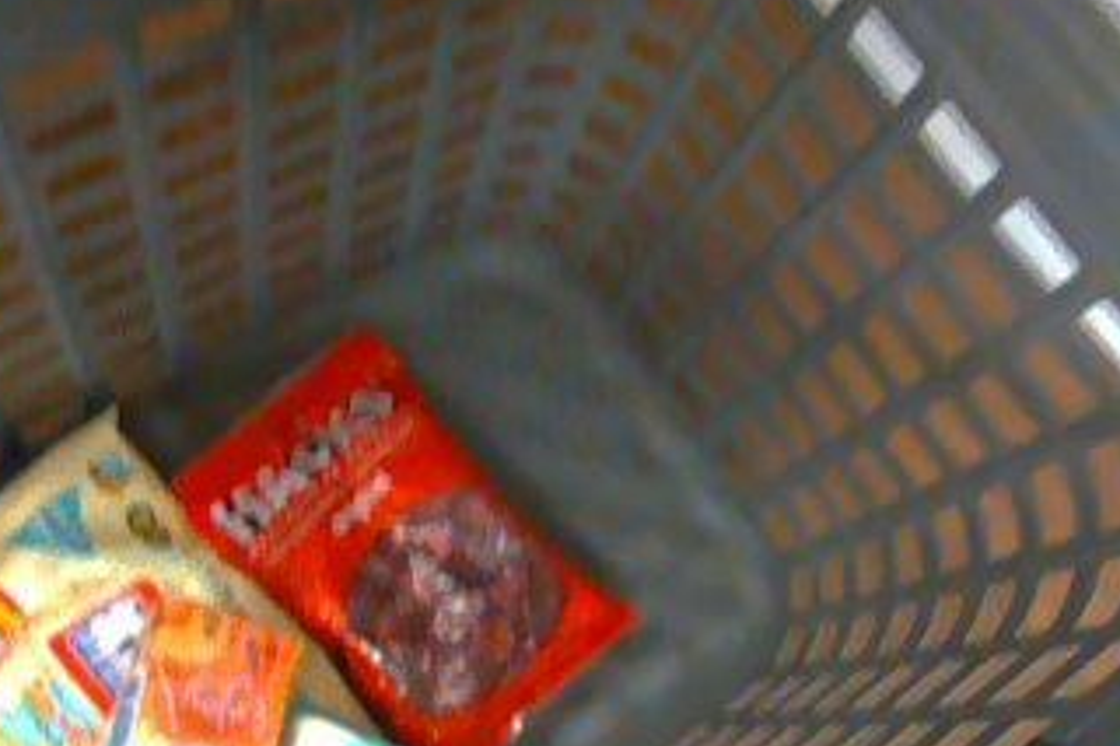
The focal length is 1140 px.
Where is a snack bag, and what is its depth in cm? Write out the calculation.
Pixel: (337, 495)
Edge pixels: (263, 404), (538, 703)
Apparent size = sqrt((538 - 263)**2 + (703 - 404)**2) = 406 px
Real size ~ 15.8 cm
Distance from the camera = focal length * real size / apparent size = 1140 * 15.8 / 406 = 44.4 cm
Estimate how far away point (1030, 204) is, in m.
0.308
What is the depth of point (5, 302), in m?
0.352
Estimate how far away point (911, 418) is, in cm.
38.4
